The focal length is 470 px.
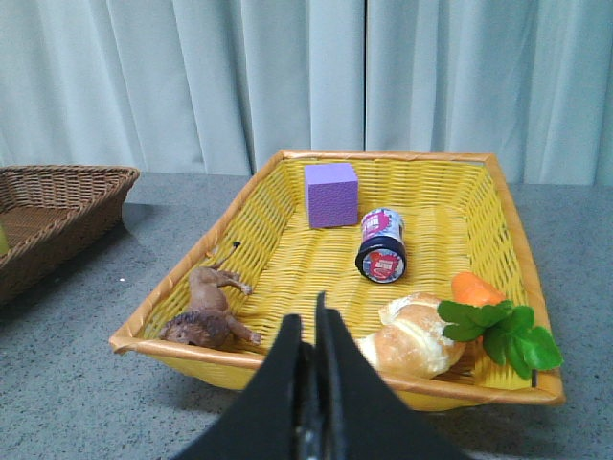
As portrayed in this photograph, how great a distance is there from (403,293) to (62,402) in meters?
0.31

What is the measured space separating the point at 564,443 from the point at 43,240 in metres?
0.48

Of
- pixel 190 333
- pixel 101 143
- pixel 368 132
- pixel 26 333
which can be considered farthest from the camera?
pixel 101 143

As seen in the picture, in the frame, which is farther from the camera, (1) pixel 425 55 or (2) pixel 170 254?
(1) pixel 425 55

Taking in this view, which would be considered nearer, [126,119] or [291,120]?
[291,120]

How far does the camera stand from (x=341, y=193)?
1.825ft

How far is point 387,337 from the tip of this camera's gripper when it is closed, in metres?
0.23

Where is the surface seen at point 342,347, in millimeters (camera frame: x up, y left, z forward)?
(-25, -8, 92)

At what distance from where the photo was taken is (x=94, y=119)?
0.84m

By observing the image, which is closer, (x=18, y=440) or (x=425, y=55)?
(x=18, y=440)

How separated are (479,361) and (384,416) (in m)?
0.31

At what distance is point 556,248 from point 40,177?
688 millimetres

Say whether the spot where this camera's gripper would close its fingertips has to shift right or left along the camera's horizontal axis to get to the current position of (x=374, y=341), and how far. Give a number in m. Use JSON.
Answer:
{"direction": "right", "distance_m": 0.048}

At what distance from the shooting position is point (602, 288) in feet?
1.52

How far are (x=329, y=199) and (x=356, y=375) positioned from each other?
1.574 feet

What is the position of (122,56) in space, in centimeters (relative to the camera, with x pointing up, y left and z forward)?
(26.0, 29.0, 76.0)

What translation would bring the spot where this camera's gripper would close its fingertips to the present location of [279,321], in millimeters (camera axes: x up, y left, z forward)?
(-62, 25, 315)

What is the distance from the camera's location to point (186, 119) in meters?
0.79

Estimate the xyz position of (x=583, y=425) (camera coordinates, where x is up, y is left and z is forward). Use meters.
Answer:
(-0.140, -0.190, 0.322)

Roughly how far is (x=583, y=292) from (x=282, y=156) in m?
0.38

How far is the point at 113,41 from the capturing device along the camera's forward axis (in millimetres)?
756

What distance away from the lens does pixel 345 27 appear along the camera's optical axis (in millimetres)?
664

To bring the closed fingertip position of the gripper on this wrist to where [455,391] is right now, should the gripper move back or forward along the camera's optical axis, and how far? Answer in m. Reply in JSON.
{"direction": "forward", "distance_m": 0.164}

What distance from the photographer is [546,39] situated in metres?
0.63

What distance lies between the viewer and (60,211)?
26.78 inches

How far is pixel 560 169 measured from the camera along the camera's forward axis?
696 mm

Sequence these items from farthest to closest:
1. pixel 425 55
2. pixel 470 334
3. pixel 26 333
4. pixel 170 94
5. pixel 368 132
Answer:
pixel 170 94 > pixel 368 132 > pixel 425 55 > pixel 26 333 > pixel 470 334
